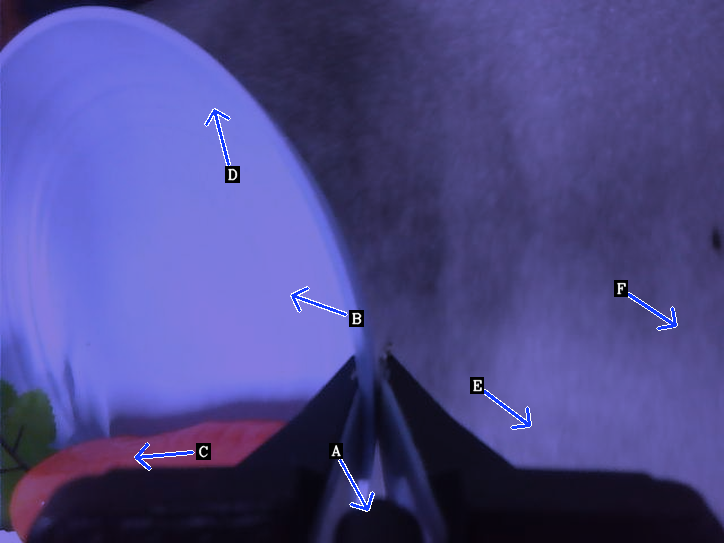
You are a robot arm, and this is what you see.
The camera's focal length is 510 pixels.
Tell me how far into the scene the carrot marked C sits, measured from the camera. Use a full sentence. Looking through the camera, the carrot marked C is about 172 mm away.
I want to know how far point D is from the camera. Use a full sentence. In this image, the depth of point D is roughly 153 mm.
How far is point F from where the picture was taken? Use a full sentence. By my estimate, point F is 145 mm from the camera.
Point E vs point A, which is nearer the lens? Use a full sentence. Between point A and point E, the nearer to the camera turns out to be point A.
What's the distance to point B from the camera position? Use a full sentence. In this image, the depth of point B is roughly 155 mm.
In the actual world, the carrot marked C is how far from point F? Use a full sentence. The carrot marked C and point F sit about 174 mm from each other.
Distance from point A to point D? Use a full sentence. The 3D distance between point D and point A comes to 125 mm.
